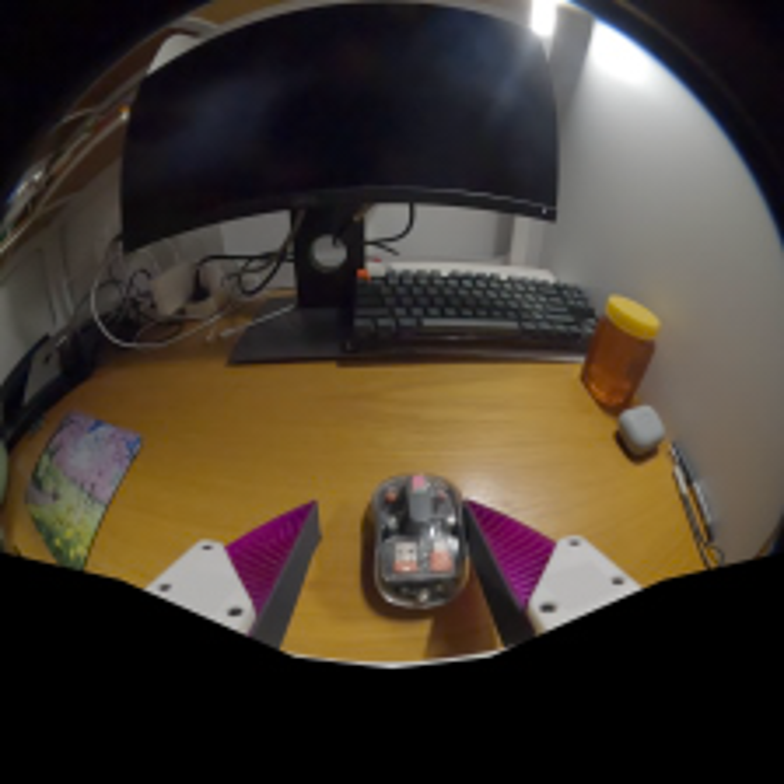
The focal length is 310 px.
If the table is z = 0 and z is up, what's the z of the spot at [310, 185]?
20 centimetres
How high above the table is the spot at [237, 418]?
0 centimetres
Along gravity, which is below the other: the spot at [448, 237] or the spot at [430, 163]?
the spot at [448, 237]
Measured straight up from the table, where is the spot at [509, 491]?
0 centimetres
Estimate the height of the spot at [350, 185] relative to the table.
20 centimetres
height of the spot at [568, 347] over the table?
2 centimetres
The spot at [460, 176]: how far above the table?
21 centimetres
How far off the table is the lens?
20 centimetres
